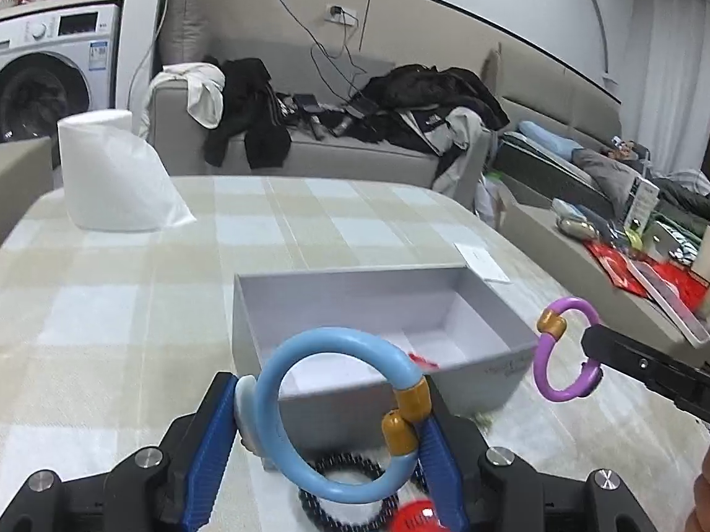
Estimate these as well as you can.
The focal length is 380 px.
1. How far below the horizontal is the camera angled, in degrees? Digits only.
29
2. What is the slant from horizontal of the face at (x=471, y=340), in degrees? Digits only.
86
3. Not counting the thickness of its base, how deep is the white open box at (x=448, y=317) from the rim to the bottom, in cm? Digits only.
6.2
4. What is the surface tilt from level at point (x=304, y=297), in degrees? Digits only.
88
